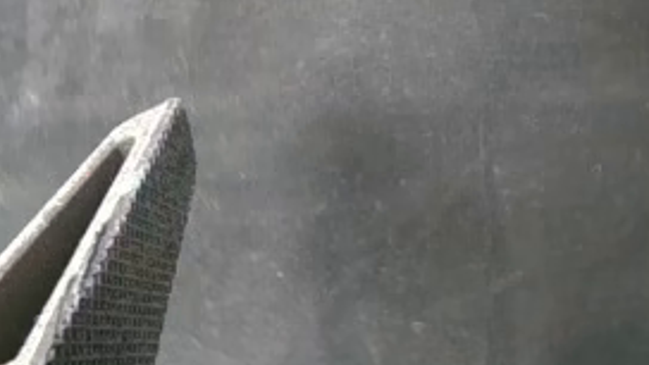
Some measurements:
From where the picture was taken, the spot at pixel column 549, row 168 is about 18.6 cm away.
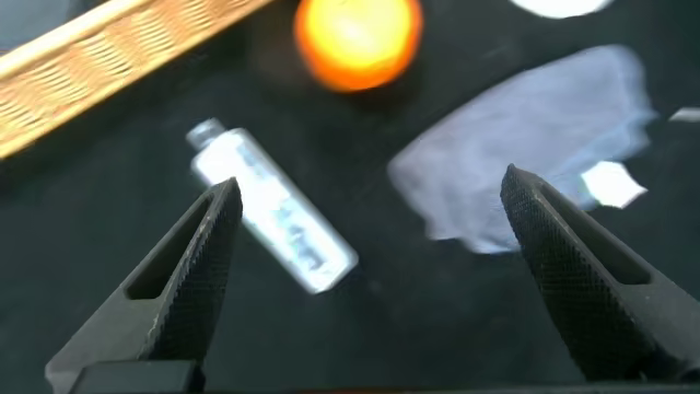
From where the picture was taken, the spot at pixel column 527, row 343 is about 25.9 cm away.
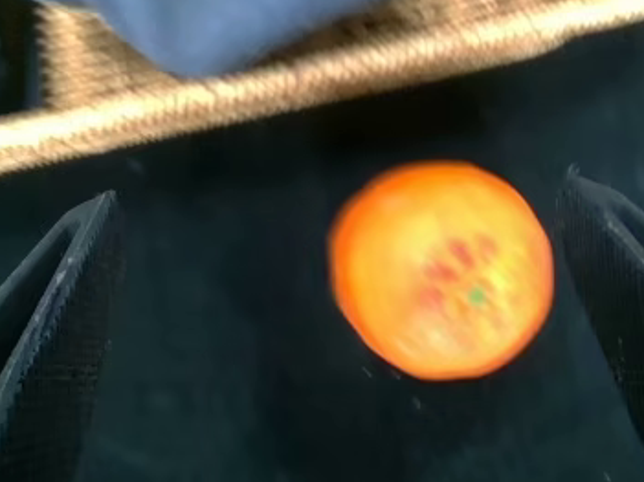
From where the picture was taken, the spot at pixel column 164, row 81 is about 21.4 cm away.
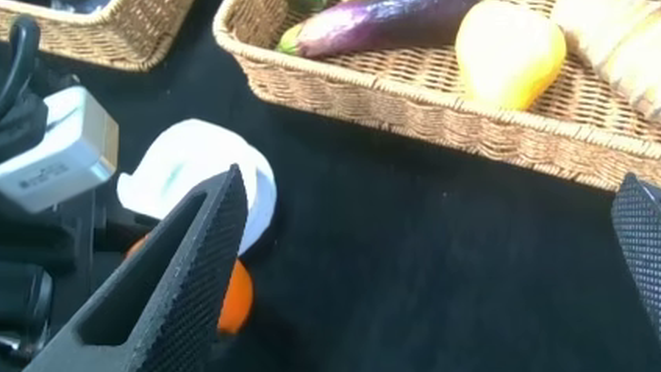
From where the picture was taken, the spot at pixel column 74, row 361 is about 8.0 cm away.
